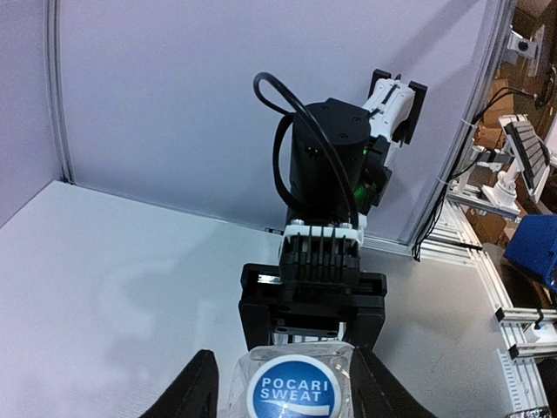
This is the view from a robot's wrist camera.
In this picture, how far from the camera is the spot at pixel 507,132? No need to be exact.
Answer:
46 centimetres
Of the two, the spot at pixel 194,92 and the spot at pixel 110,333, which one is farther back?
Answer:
the spot at pixel 194,92
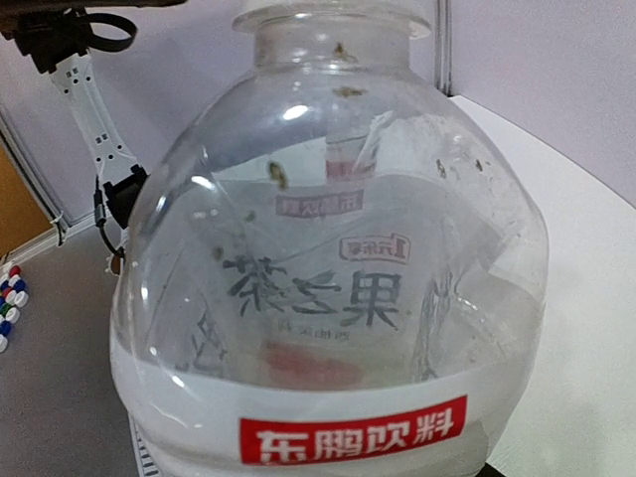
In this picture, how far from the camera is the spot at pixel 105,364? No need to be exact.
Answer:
41 centimetres
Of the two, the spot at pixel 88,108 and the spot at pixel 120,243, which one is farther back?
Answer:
the spot at pixel 120,243
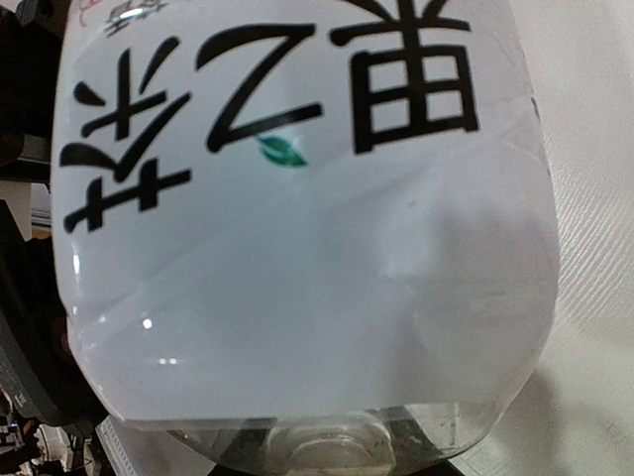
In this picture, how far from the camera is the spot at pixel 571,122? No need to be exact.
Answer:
18 centimetres
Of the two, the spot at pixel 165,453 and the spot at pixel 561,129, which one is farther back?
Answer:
the spot at pixel 165,453
